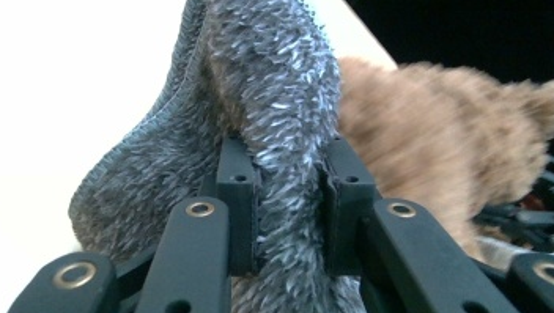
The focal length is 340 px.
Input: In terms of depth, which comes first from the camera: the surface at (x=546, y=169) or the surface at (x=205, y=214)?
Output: I'd say the surface at (x=205, y=214).
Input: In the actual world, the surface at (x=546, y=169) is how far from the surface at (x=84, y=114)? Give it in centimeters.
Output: Somewhere around 35.1 cm.
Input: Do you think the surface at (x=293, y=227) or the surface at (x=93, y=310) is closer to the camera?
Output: The closer one is the surface at (x=93, y=310).
